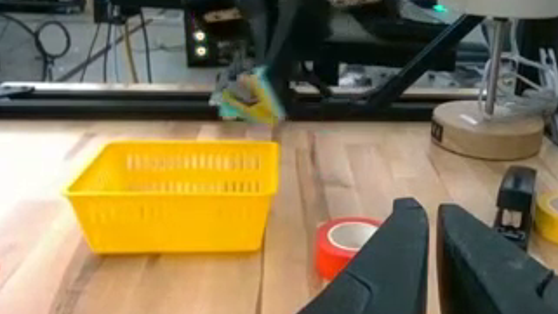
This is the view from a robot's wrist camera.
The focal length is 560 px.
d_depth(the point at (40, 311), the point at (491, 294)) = 35 cm
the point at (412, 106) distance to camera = 77 cm
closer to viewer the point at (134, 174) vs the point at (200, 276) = the point at (200, 276)
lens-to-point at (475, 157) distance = 65 cm
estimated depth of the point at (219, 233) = 46 cm
